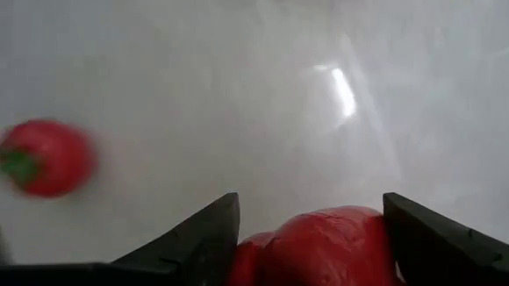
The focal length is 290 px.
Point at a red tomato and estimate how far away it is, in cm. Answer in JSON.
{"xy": [47, 161], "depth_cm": 23.5}
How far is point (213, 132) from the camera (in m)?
0.281
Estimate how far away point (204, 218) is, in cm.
8.3
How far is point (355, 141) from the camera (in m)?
0.279
